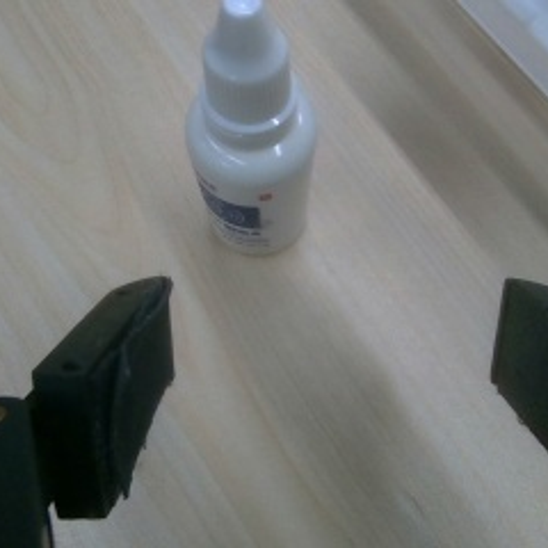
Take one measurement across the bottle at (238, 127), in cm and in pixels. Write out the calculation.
Physical span ≈ 2.9 cm
Opposite edges: (186, 127), (316, 127)
Span in pixels = 316 - 186 = 130 px
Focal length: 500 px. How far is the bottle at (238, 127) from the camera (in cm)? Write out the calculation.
Distance = focal length · physical span / span in pixels = 500 · 2.9 / 130 = 11.2 cm
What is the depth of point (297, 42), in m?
0.180
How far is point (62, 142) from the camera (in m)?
0.167
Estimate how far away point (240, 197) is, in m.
0.117
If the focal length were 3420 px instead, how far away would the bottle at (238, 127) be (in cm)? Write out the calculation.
Distance = focal length · physical span / span in pixels = 3420 · 2.9 / 130 = 76.3 cm
